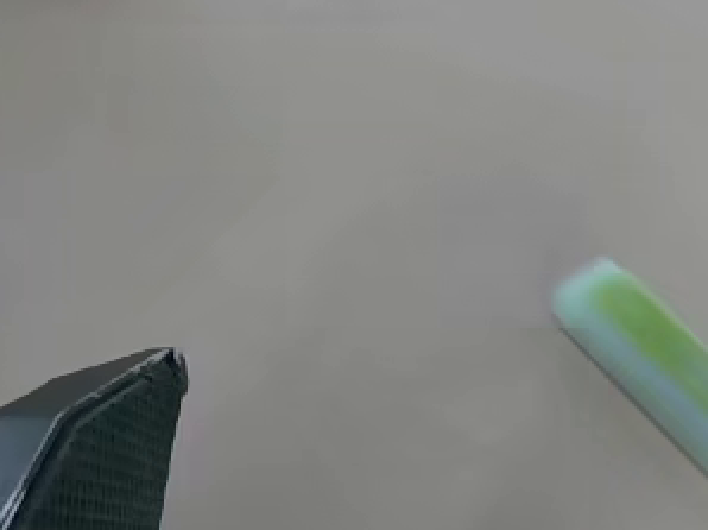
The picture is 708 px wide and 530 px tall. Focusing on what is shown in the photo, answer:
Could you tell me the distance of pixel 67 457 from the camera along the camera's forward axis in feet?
0.239

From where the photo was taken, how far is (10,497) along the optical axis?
0.067m

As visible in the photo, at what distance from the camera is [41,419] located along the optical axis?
3.00 inches

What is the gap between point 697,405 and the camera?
0.237 metres
